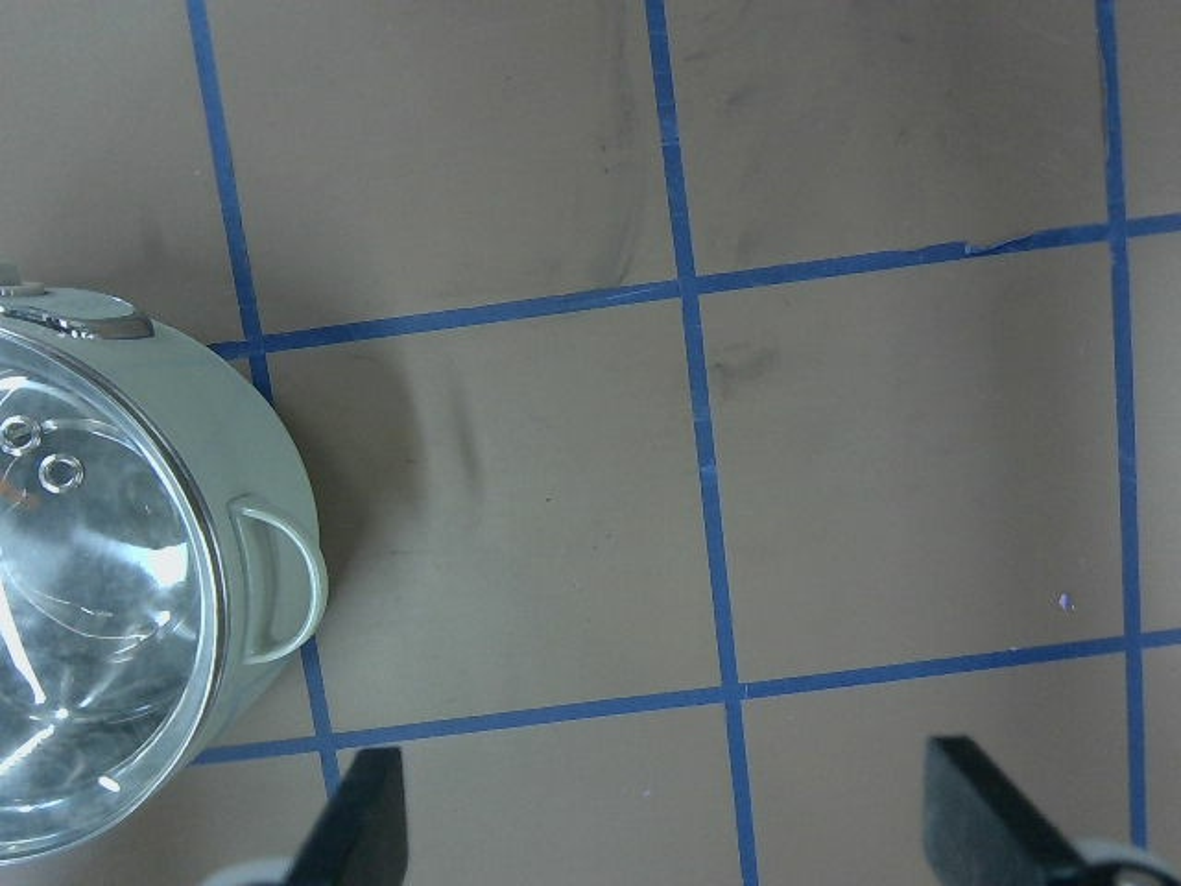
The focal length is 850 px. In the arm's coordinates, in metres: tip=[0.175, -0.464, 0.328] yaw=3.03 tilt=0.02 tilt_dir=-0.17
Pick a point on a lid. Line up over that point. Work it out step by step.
Lid: pixel (107, 573)
Spot straight below the gripper: (626, 492)
Gap right in the picture ≈ -0.271 m
Gap up in the picture ≈ -0.030 m
Picture right, in the arm's axes = (cos(yaw), sin(yaw)) = (cos(3.03), sin(3.03)) = (-0.994, 0.111)
Picture up, in the arm's axes = (-sin(yaw), cos(yaw)) = (-0.111, -0.994)
Move = gap right * picture right + gap up * picture up = -0.271 * (-0.994, 0.111) + (-0.030) * (-0.111, -0.994) = (0.273, 0.000) m
Goal = tip + move = (0.175, -0.464) + (0.273, 0.000) = (0.448, -0.464) m
Distance to move = sqrt(0.273^2 + 0.000^2) = 0.273 m
Already lined up (within 0.02 m)? 0.273 >= 0.02, so no
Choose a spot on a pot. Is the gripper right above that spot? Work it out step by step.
Pot: pixel (161, 563)
Spot straight below the gripper: (626, 492)
Gap right in the picture ≈ -0.245 m
Gap up in the picture ≈ -0.026 m
Picture right, in the arm's axes = (cos(yaw), sin(yaw)) = (cos(3.03), sin(3.03)) = (-0.994, 0.111)
Picture up, in the arm's axes = (-sin(yaw), cos(yaw)) = (-0.111, -0.994)
Move = gap right * picture right + gap up * picture up = -0.245 * (-0.994, 0.111) + (-0.026) * (-0.111, -0.994) = (0.246, -0.001) m
Goal = tip + move = (0.175, -0.464) + (0.246, -0.001) = (0.421, -0.465) m
Distance to move = sqrt(0.246^2 + (-0.001)^2) = 0.246 m
Lined up (within 0.02 m)? 0.246 >= 0.02, so no
